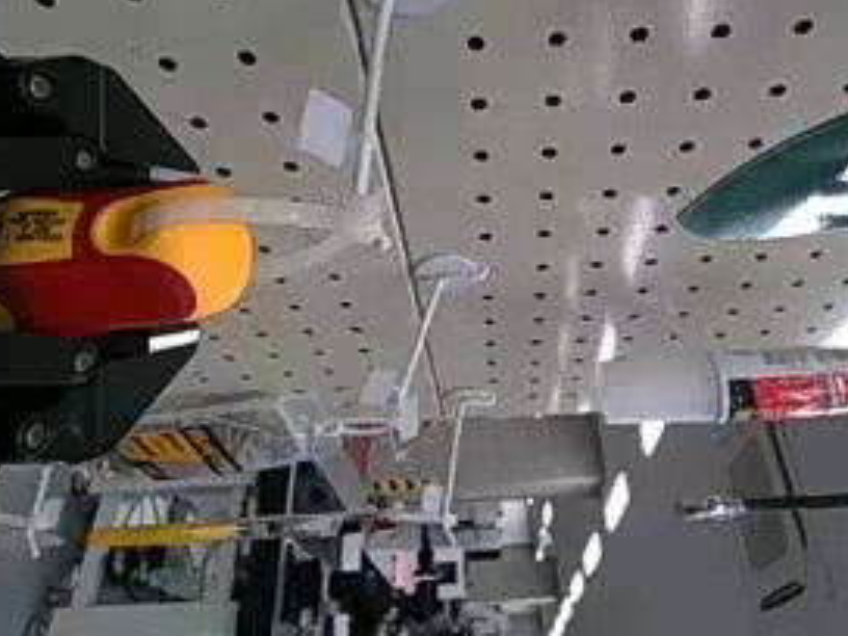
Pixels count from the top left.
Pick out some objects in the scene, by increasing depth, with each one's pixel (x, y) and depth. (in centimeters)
- metal pegboard hook: [441, 272]; 36.0 cm
- metal pegboard hook: [466, 400]; 50.9 cm

